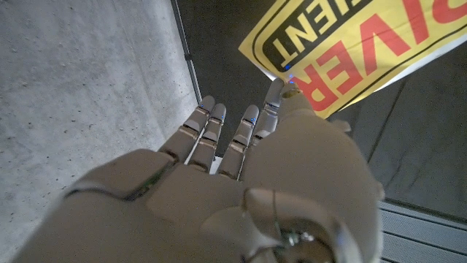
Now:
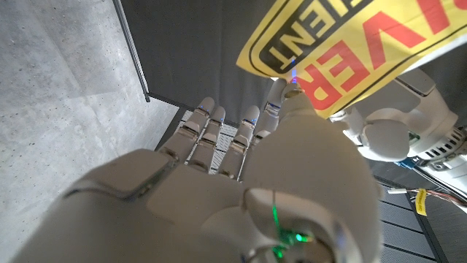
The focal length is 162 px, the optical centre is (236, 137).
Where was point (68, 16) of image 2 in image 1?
[169, 110]
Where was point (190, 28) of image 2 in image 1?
[250, 100]
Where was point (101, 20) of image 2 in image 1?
[186, 107]
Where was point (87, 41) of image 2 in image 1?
[177, 123]
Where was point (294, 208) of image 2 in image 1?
moved
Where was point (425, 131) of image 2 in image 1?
out of view
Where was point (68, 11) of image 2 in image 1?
[170, 107]
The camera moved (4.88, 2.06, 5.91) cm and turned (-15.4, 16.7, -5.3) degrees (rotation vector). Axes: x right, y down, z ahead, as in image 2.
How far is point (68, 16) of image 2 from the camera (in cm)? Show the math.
Match in image 1: (169, 110)
Lens distortion: small, but non-square pixels can throw off triangulation
Depth by eye ≈ 51.7 cm
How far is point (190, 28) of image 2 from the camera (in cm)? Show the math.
Match in image 1: (250, 100)
Lens distortion: small, but non-square pixels can throw off triangulation
Depth by eye ≈ 57.9 cm
